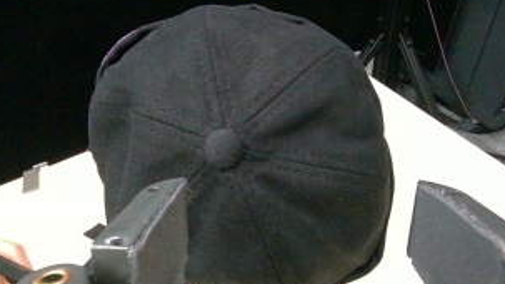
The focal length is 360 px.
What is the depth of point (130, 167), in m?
0.16
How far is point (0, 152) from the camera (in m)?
0.97
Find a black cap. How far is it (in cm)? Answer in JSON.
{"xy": [235, 106], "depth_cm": 15.5}
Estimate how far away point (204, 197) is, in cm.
15.9
